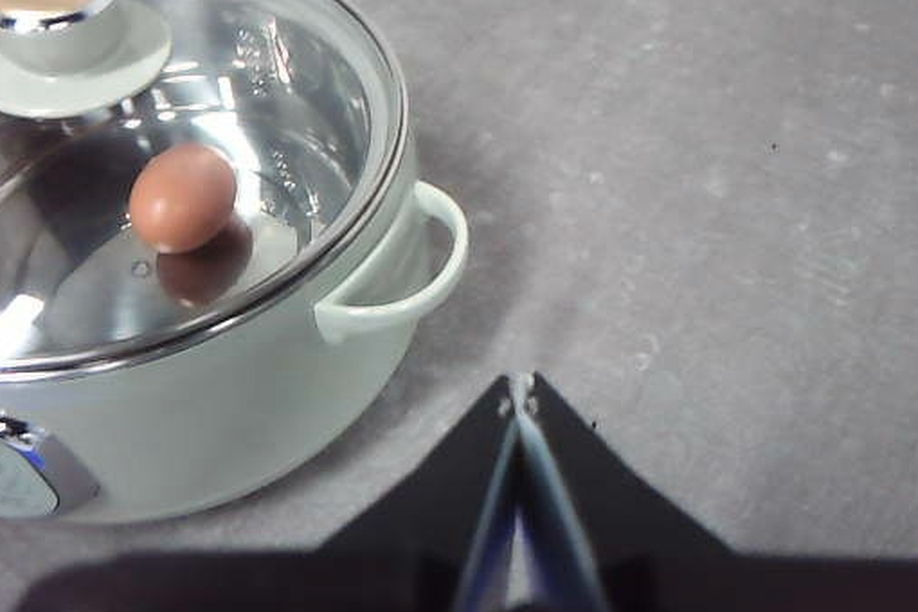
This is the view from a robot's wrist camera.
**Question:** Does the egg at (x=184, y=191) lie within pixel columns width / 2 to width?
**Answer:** No

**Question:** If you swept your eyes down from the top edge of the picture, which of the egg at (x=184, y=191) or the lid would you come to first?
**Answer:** The lid

